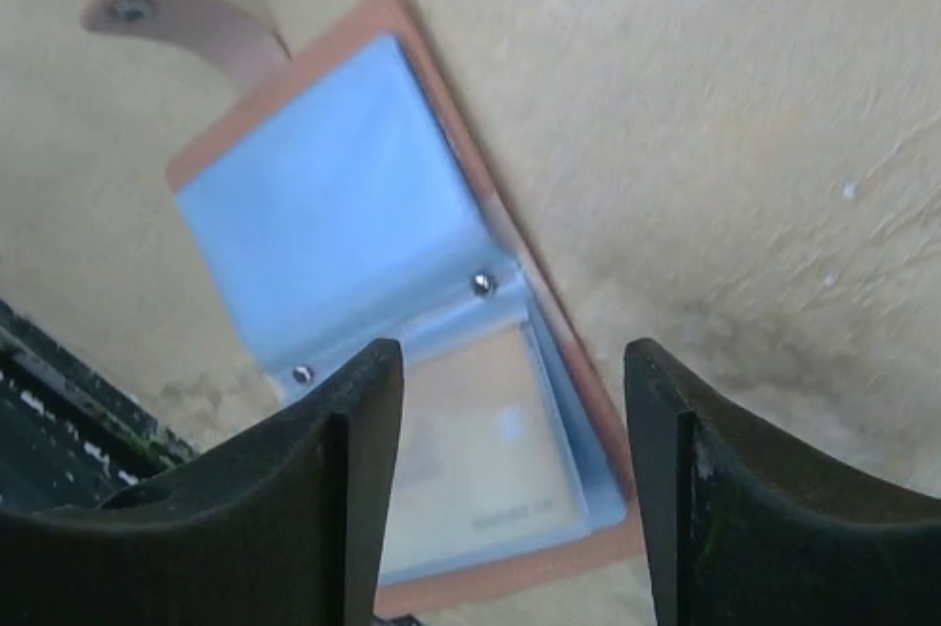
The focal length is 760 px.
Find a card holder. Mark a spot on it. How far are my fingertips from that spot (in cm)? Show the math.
Where the fingertips would meet: pixel (512, 354), depth: about 15.0 cm
Card holder: pixel (342, 207), depth: about 20.6 cm
Ahead = object depth - fingertip depth = 20.6 - 15.0 = 5.6 cm
Right of the fingertips: about -4.7 cm
Down from the fingertips: about -3.4 cm
Distance = sqrt(ahead^2 + right^2 + down^2) = sqrt(5.6^2 + (-4.7)^2 + (-3.4)^2) = 8.1 cm
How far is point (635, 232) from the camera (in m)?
0.179
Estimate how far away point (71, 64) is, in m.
0.249
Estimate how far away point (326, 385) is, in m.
0.116
